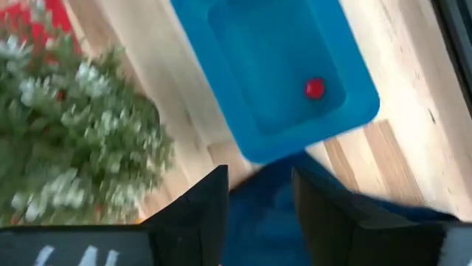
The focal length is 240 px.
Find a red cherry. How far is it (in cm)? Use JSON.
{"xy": [315, 84], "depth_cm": 25.2}
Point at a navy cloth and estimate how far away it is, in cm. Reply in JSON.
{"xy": [264, 242], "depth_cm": 30.2}
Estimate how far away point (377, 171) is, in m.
0.266
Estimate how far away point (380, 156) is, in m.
0.262
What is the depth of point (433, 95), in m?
0.240
